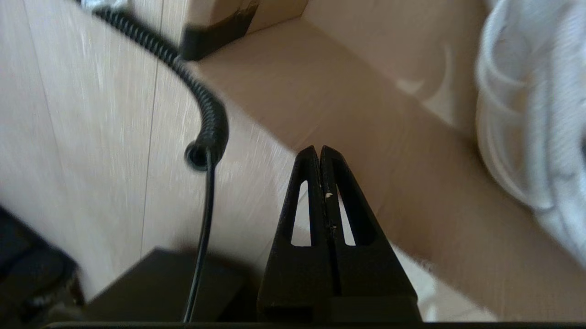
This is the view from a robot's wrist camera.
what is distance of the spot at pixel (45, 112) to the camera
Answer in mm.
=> 494 millimeters
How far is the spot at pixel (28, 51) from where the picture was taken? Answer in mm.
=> 424 millimeters
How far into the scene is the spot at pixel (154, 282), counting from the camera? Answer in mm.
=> 378 millimeters
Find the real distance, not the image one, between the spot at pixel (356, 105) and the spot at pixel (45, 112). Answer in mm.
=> 563 millimeters
